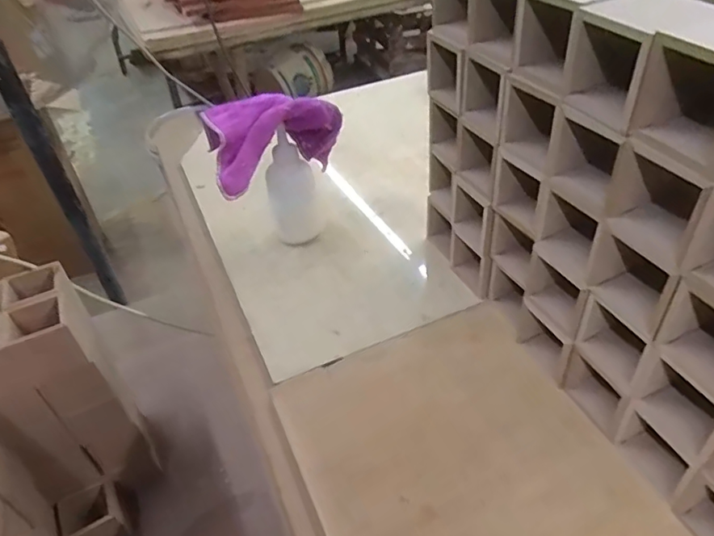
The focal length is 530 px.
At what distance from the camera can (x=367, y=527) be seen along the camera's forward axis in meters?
0.396

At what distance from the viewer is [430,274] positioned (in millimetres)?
595

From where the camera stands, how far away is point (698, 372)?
33.5 centimetres

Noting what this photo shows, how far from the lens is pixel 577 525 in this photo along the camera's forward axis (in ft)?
1.263

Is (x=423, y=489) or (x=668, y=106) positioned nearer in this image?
(x=668, y=106)

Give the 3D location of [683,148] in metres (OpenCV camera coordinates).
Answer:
(0.193, -0.070, 0.313)

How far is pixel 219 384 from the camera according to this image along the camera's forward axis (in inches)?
30.35

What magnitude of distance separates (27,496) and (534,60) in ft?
2.251

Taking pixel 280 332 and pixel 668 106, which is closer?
pixel 668 106

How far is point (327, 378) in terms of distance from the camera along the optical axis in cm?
50.2

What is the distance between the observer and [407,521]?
1.296ft

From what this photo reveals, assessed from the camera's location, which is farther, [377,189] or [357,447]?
[377,189]

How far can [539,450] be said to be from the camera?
0.428 metres

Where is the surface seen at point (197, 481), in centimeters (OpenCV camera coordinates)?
(-21.6, 29.0, 71.9)

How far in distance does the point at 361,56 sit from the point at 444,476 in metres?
2.691

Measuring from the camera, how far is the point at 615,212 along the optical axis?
0.348 metres

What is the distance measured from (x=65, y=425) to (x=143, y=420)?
7.40 inches

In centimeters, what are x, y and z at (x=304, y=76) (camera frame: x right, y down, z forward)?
(-24.7, -89.7, 248.0)

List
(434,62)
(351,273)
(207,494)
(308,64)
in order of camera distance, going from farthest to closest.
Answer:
(308,64), (207,494), (351,273), (434,62)

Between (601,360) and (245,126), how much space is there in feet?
1.295

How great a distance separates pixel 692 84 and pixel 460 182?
0.804 feet

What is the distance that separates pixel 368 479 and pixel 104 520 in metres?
0.392

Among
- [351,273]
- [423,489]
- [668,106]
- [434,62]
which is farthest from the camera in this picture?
[351,273]
